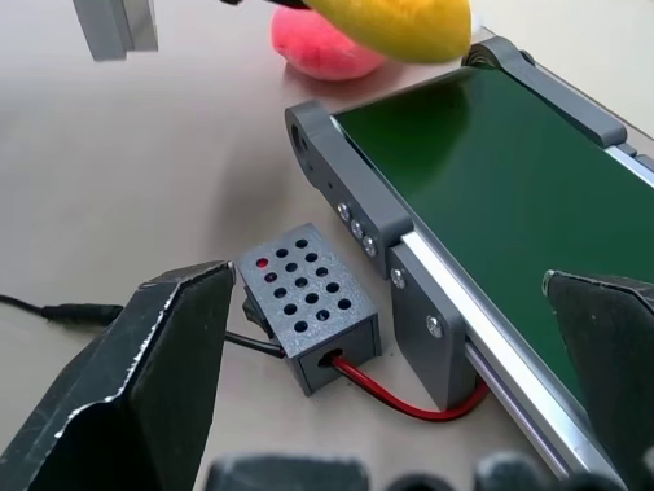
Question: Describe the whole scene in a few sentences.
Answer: A conveyor with a green belt and grey and silver side parts runs along the right side of a pale tabletop. Next to it is a grey box with round holes in its top, a red light showing through one of them, and red and black cables attached. Dark gripper fingers reach in from the left and right, while a yellow object and a round pink one appear at the top.

Question: Measure how far the pink plush located at (323, 42) and the point at (323, 179) are from each other.
Answer: 5.9 inches.

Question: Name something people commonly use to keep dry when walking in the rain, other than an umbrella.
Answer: People commonly wear a raincoat to keep dry.

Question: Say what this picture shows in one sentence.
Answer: A small conveyor with a green belt stands on a pale surface beside a grey perforated box with cables, with dark gripper fingers at the edges and a yellow and a pink object near the top.

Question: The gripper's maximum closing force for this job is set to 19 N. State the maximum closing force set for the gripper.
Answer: The maximum closing force is 19 N.

